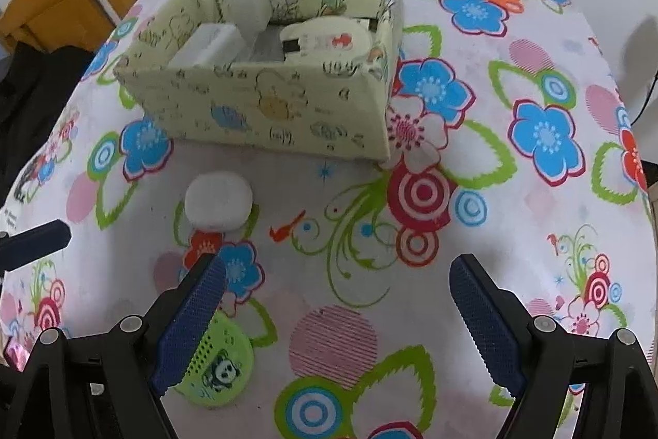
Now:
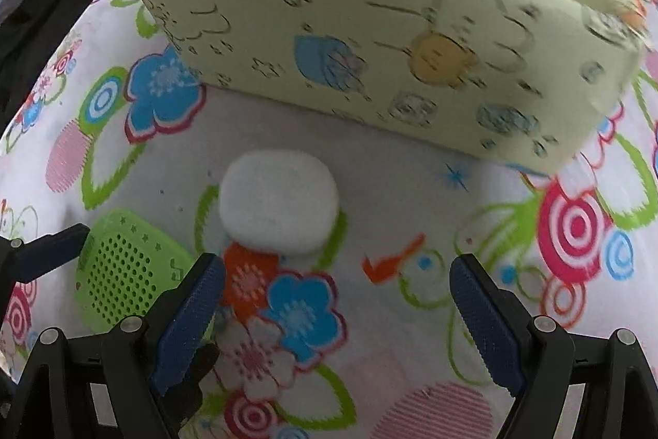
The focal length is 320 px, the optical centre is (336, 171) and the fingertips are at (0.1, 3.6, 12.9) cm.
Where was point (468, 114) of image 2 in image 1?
[308, 132]
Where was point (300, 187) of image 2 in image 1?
[229, 192]
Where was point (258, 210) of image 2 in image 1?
[207, 209]
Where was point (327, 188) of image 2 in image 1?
[245, 191]
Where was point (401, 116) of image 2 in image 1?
[277, 140]
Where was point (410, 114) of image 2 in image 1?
[281, 138]
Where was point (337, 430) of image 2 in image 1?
[267, 346]
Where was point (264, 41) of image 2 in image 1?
[197, 111]
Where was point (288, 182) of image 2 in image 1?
[222, 190]
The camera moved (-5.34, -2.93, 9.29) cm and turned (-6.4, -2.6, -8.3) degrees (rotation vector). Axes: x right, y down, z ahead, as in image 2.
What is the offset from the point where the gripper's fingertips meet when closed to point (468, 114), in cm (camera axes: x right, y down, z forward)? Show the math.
In image 1: (308, 132)
Lens distortion: too large to triangulate
Depth by eye: about 11.1 cm
Right of the camera: about 4.9 cm
Down from the camera: about -2.1 cm
Offset = (right, down, depth) - fingertips = (4.9, -2.1, 11.1) - (0.1, 3.6, 12.9) = (4.8, -5.7, -1.8) cm
Would closing now pinch that exact spot? no
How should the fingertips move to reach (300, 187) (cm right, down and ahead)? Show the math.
In image 1: (229, 192)
Lens distortion: too large to triangulate
Depth by eye: about 13.2 cm
Right of the camera = (x - centre x) * depth / focal length = (300 - 336) * 13.2 / 320 = -1.5 cm
Down from the camera = (y - centre y) * depth / focal length = (187 - 171) * 13.2 / 320 = 0.7 cm
Offset = (right, down, depth) - fingertips = (-1.5, 0.7, 13.2) - (0.1, 3.6, 12.9) = (-1.6, -2.9, 0.3) cm
Would closing now pinch that exact spot? no
